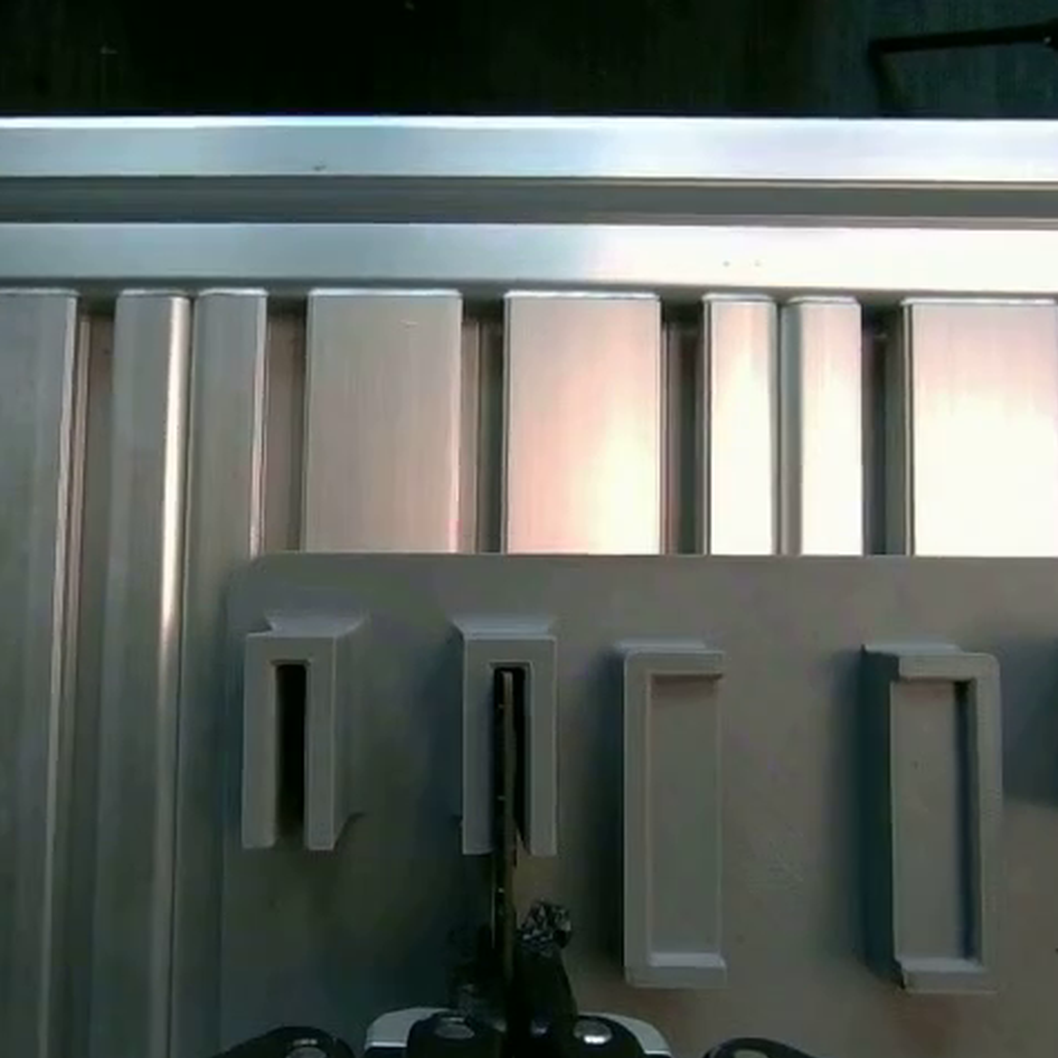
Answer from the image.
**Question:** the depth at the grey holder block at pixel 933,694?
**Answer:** Around 6.3 in.

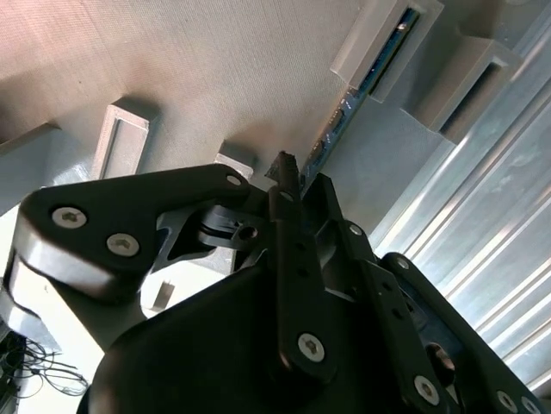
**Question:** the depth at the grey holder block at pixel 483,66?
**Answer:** Around 4.6 in.

